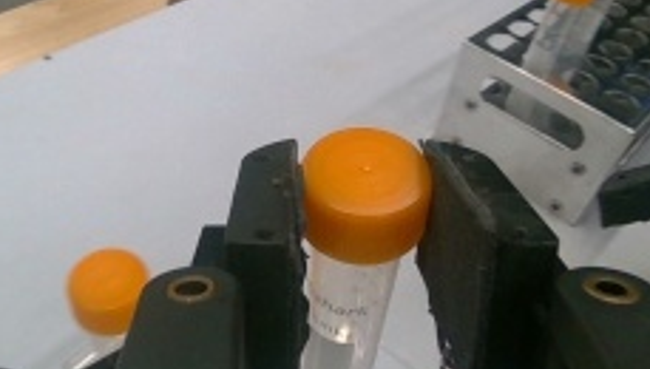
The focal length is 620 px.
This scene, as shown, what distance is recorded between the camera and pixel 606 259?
1.136 feet

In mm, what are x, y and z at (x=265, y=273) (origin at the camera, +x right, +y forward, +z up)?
(-8, 79, -11)

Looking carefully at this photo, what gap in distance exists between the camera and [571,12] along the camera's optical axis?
311 millimetres

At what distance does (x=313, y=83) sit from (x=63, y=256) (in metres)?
0.205

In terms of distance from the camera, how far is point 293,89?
1.382 feet

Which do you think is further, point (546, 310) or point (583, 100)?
point (583, 100)

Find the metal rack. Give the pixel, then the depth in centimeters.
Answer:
[603,69], 34.5 centimeters

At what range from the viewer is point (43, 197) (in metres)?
0.327

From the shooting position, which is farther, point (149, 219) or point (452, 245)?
point (149, 219)

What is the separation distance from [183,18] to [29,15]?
0.127 m

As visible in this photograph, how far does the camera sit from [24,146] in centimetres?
35.0

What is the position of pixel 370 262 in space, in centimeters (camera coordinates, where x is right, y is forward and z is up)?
(0.7, 10.3, -1.3)

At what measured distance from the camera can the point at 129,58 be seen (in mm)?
422

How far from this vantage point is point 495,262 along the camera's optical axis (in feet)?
0.262

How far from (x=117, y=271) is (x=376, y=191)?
0.284ft

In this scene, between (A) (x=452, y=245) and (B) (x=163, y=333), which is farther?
(A) (x=452, y=245)

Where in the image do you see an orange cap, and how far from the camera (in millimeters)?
(367,194), 100 millimeters

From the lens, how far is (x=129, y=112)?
38.3cm

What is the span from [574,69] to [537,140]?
43 mm
